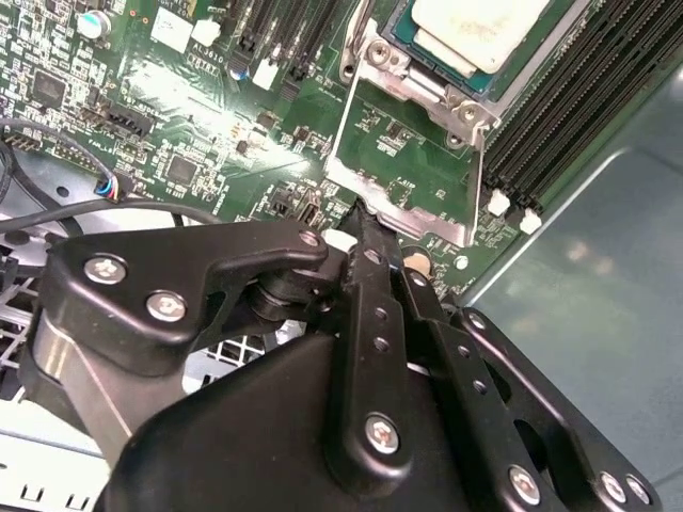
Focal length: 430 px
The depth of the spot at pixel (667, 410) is 14.9 centimetres.
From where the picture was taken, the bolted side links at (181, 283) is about 7.6 centimetres away.
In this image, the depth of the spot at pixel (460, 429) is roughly 7.5 centimetres.
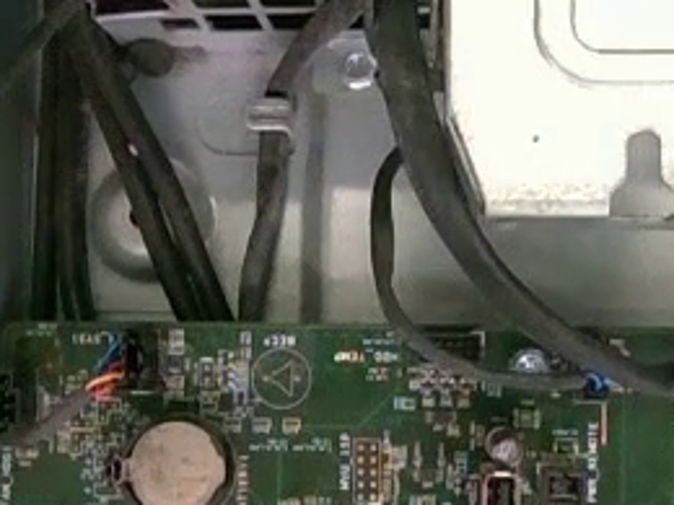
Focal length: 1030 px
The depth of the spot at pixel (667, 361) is 20.1 centimetres.
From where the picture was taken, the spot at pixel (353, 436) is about 20.8 centimetres away.
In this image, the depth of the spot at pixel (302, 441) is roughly 20.9 centimetres.
